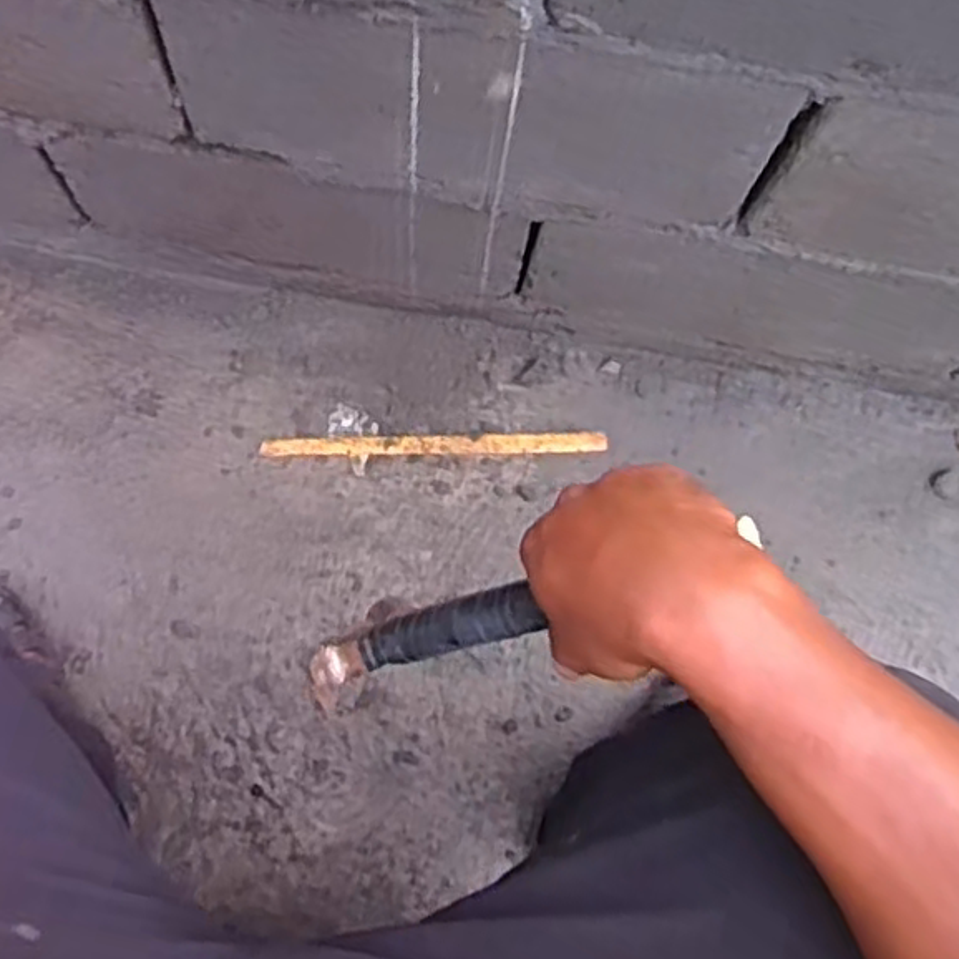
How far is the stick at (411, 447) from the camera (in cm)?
95.5
